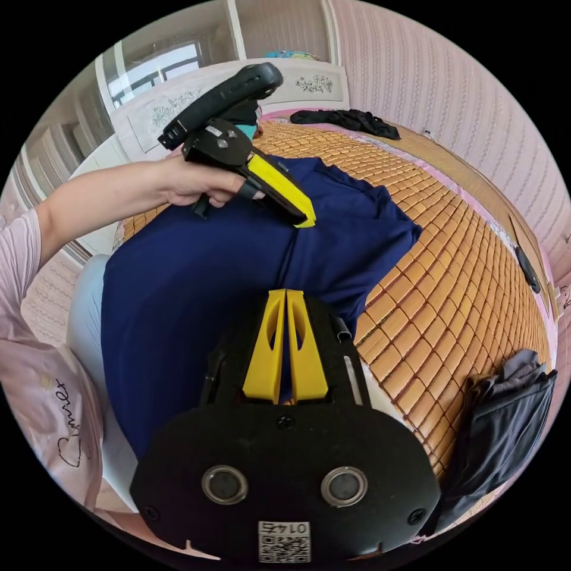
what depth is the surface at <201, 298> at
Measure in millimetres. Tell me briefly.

Maybe 191 millimetres.

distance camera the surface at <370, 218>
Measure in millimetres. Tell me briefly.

Around 228 millimetres.

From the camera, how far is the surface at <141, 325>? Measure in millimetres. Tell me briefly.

The camera is 184 millimetres from the surface at <141, 325>.

